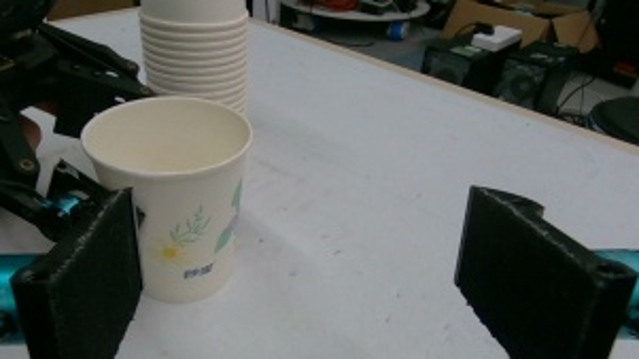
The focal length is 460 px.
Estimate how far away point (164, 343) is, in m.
0.211
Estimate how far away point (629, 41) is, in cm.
213.9
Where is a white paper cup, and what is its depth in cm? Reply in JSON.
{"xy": [164, 143], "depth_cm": 22.9}
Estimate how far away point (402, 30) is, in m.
2.809
